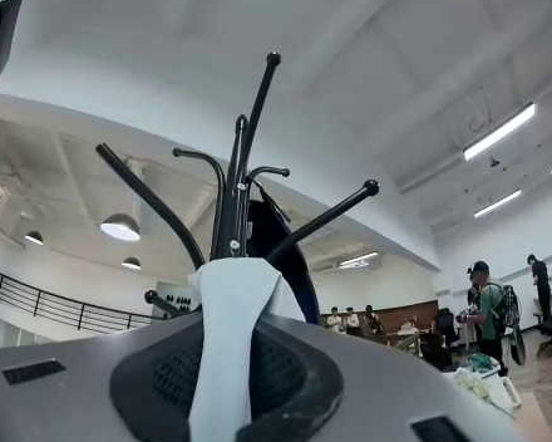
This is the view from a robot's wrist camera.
Report the point-to-point distance between the spot at pixel 134,55 and the rack at 235,182. Answer in millimetres. Roughly is fine. It may not be in the frame, in which case answer "NOT_FOUND".
Answer:
1650 millimeters
Work out how far the spot at pixel 387,70 is from the camera's viewpoint. Answer in millimetres. Roughly is fine.
Answer:
1882 millimeters
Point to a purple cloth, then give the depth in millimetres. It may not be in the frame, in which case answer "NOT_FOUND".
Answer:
NOT_FOUND
Could you estimate how far the ball-tipped prong at 373,187 is from the camera? Answer in millimetres. Roughly is fine. It may not be in the frame, in which case answer "NOT_FOUND".
Answer:
240 millimeters
